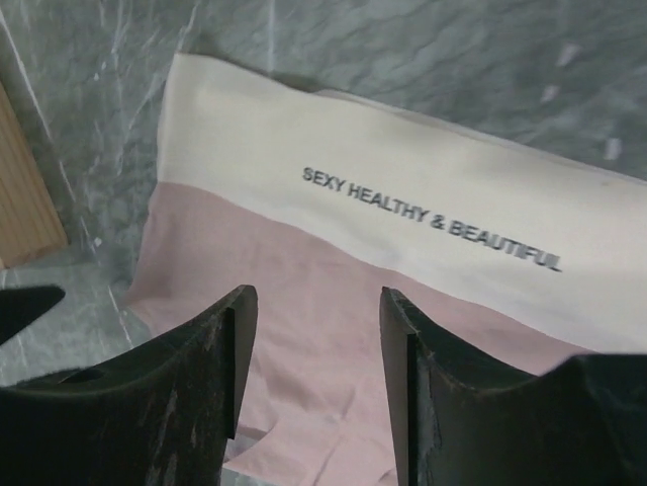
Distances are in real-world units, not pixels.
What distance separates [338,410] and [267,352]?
0.059 metres

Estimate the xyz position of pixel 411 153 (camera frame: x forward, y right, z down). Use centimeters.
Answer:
(19.8, 4.0, -4.1)

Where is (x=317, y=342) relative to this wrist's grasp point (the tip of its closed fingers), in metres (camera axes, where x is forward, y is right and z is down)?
(0.118, -0.002, 0.042)

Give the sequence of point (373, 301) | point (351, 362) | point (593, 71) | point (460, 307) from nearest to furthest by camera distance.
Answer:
point (593, 71)
point (460, 307)
point (373, 301)
point (351, 362)

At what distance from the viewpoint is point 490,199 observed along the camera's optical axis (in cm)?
19.0

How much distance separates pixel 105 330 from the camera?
375mm

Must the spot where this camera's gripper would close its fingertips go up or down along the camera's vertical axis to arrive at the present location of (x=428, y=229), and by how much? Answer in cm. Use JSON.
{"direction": "up", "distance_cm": 2.4}

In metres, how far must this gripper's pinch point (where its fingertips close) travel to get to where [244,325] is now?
0.029

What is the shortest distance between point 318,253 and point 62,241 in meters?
0.226

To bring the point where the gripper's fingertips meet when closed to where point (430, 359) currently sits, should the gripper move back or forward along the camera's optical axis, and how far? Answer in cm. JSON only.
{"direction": "back", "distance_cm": 6.7}

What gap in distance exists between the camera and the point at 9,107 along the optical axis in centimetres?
31.8

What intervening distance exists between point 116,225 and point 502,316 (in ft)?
0.858

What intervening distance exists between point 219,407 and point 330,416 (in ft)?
0.648

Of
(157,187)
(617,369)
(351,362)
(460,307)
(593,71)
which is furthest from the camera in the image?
(157,187)

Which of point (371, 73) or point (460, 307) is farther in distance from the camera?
point (460, 307)

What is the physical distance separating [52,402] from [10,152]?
13.66 inches

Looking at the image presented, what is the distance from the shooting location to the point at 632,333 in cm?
18.2

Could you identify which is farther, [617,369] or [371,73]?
[371,73]

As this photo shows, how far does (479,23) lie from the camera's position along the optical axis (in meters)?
0.167

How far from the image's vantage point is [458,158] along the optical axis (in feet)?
0.622

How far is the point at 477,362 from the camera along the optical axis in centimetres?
8.0

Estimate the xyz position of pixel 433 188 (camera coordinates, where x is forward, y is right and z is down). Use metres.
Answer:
(0.200, 0.050, -0.025)

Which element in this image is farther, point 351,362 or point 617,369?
point 351,362

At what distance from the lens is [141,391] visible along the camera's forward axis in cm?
6.5

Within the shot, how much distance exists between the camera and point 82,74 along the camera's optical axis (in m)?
0.276

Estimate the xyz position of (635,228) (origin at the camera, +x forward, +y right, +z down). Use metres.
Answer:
(0.168, 0.123, -0.006)

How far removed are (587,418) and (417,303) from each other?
0.195 meters
